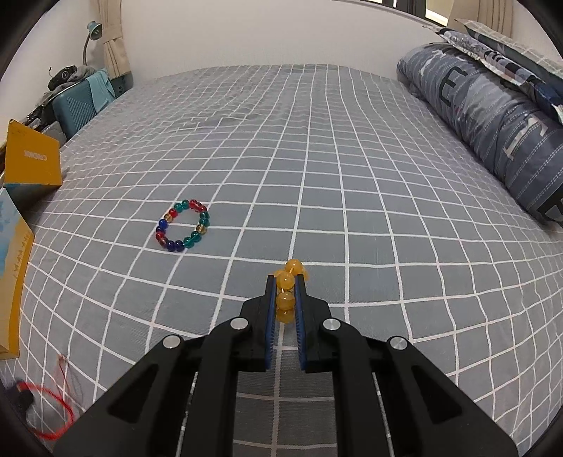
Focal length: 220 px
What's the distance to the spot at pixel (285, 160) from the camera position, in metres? approximately 0.312m
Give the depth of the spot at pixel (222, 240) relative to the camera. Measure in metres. approximately 0.199m
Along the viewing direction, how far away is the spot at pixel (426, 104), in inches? approximately 24.4in
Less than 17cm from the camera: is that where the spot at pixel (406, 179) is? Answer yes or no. no
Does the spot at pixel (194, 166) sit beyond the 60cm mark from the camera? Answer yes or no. no
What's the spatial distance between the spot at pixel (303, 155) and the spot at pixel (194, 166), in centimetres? approximately 17.0cm
